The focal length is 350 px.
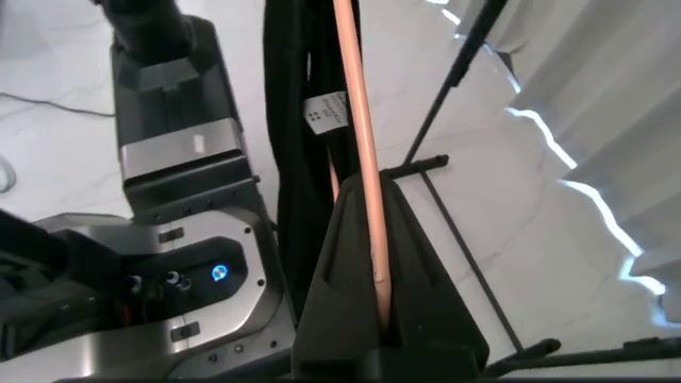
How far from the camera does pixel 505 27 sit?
164.7 cm

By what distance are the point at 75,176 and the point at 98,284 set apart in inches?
42.10

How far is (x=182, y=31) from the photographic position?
1.498 ft

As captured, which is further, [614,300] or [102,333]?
[614,300]

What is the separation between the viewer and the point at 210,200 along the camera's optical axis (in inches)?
16.60

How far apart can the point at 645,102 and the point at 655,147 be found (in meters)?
0.16

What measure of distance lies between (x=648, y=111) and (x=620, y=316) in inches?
27.46

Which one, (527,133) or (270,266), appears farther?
(527,133)

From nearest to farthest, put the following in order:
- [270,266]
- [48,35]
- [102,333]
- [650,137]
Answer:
[102,333]
[270,266]
[650,137]
[48,35]

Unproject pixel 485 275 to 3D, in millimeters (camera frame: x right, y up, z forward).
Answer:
(508, -285, 1169)

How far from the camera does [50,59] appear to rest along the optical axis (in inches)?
52.20

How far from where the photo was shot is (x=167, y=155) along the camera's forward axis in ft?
1.35

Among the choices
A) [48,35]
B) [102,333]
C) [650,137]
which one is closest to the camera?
[102,333]

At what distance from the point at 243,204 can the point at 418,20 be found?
1.76 m

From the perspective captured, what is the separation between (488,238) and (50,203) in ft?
4.77

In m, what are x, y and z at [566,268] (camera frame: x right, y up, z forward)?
(0.822, -0.276, 1.216)

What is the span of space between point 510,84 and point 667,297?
3.469 feet

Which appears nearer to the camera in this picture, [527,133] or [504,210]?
[504,210]

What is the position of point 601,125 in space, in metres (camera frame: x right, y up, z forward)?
(1.029, 0.259, 1.316)

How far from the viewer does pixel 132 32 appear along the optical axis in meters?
0.42

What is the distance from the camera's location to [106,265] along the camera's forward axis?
0.28 metres

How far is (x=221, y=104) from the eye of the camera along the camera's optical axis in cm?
45.2

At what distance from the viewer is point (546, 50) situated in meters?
1.49
